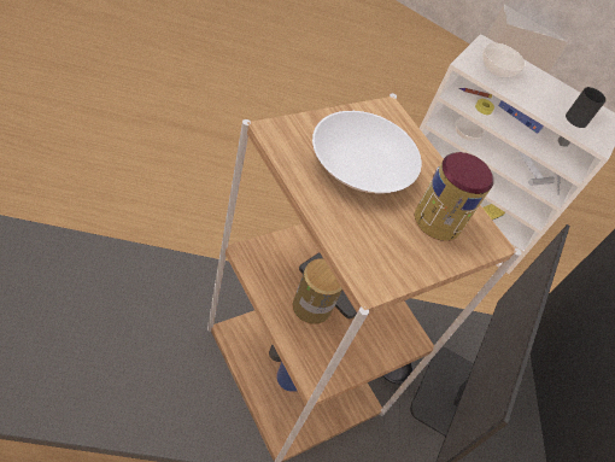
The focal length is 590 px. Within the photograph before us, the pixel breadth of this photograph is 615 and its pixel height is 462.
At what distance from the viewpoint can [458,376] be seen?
4.721ft

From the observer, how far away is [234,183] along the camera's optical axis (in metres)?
0.994

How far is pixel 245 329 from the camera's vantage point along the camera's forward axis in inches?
54.59

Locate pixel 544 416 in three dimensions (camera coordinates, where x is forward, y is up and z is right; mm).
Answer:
(1408, -458, 585)

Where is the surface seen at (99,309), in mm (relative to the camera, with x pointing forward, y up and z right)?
(1361, -180, -472)

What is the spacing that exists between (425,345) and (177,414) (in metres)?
0.548

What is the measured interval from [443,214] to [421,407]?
0.727 metres

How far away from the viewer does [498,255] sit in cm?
84.4

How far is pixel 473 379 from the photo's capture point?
1288 millimetres

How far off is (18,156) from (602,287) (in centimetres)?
212.5

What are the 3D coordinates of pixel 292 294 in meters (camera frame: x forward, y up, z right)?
(1.100, -0.120, -0.027)

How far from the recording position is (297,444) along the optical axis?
1242 mm

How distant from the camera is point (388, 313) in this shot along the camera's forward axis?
112.2 cm

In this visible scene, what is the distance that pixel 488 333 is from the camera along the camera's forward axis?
1395 millimetres

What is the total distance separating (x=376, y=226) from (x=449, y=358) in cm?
76.6

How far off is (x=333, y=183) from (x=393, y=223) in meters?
0.105

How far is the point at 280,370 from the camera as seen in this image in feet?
4.241
